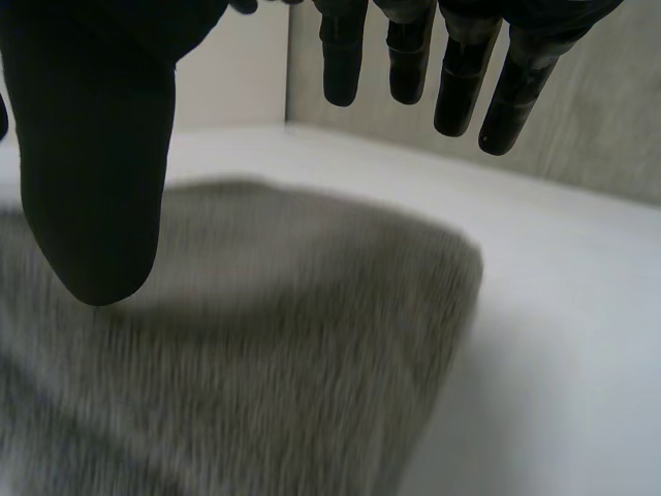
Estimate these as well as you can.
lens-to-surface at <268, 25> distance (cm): 82
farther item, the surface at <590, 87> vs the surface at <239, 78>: surface at <239, 78>
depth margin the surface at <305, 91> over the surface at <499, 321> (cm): 63
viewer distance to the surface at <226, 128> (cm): 82
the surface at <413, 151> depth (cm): 74
